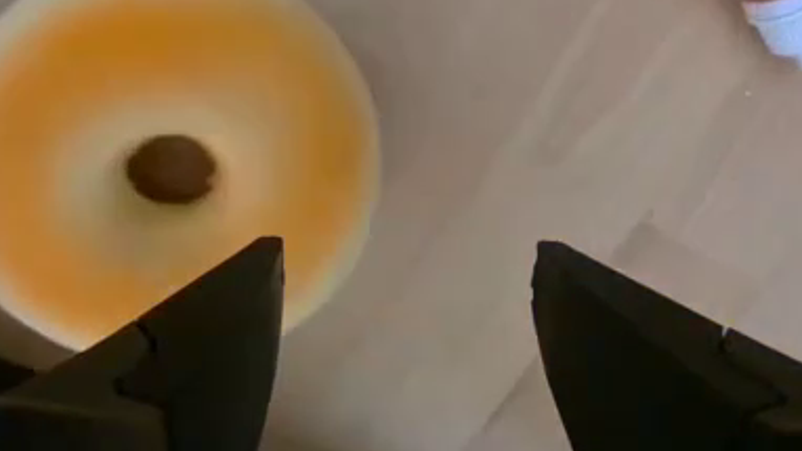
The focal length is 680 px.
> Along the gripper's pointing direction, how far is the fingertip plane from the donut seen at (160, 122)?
Roughly 1 inch
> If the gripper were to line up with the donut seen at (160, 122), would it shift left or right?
Left
